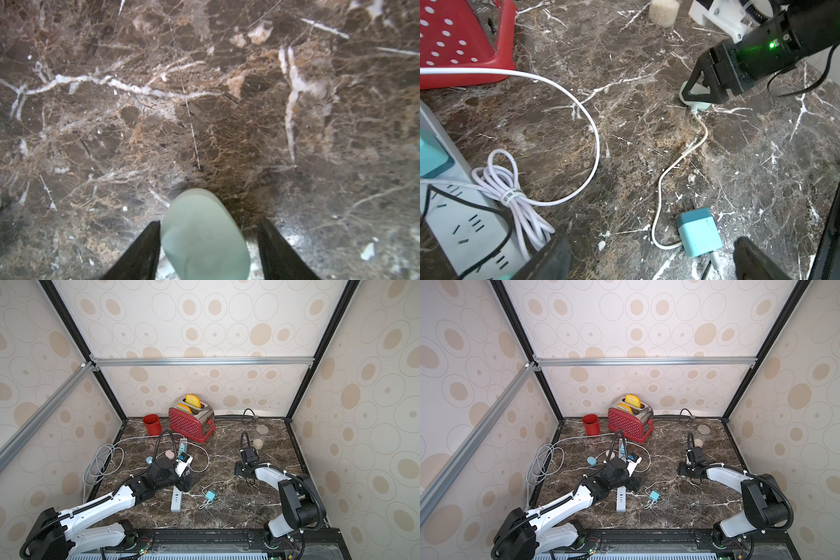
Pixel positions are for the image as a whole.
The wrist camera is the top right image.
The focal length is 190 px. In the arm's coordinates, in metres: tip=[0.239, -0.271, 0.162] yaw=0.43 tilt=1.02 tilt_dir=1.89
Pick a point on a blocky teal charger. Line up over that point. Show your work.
Blocky teal charger: at (700, 232)
Where the gripper would land: (625, 256)
Error right in the image ~ 0.084 m
Error up in the image ~ 0.023 m
Image right, in the arm's axes = (cos(yaw), sin(yaw)) = (cos(0.43), sin(0.43)) = (0.909, 0.417)
Image up, in the arm's axes = (-sin(yaw), cos(yaw)) = (-0.417, 0.909)
Move = error right * image right + error up * image up = 0.084 * (0.909, 0.417) + 0.023 * (-0.417, 0.909) = (0.067, 0.056) m
Goal = tip + move = (0.239, -0.271) + (0.067, 0.056) = (0.306, -0.215) m
Distance to move = sqrt(0.067**2 + 0.056**2) = 0.087 m
Lined up before the move (within 0.02 m)? 0.087 >= 0.02, so no
